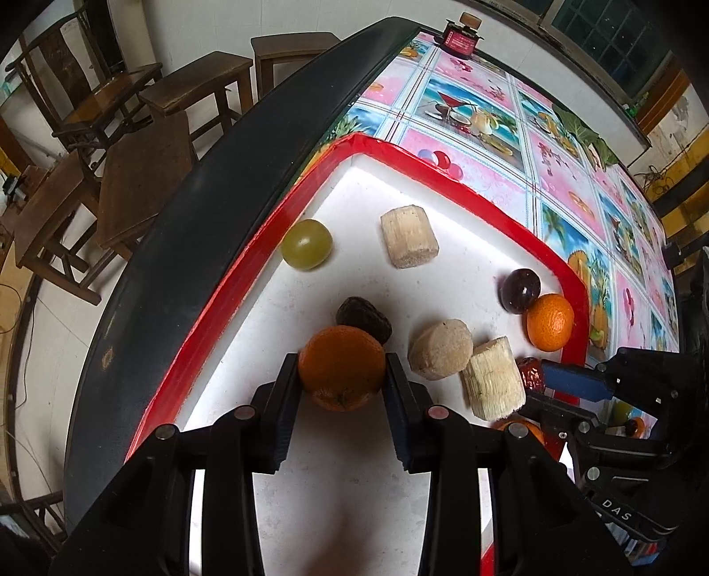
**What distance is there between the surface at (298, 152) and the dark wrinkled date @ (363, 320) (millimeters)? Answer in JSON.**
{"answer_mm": 127}

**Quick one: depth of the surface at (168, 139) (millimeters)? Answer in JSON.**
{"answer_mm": 502}

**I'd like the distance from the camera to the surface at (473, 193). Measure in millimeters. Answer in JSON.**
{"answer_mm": 145}

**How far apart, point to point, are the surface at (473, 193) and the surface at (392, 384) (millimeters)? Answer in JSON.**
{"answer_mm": 122}

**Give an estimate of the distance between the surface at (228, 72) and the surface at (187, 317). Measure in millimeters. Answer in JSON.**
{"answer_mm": 941}

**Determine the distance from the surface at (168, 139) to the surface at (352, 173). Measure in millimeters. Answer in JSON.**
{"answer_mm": 626}

